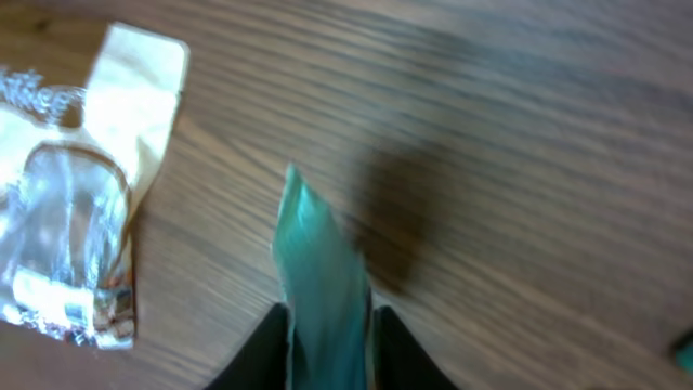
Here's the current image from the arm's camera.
Determine the displacement, expressed in the gripper frame, that brings the fingertips to the packet seen at 92,72. Use centimetres. A rough figure will do.
The move is 14 cm left, 5 cm up and 13 cm forward.

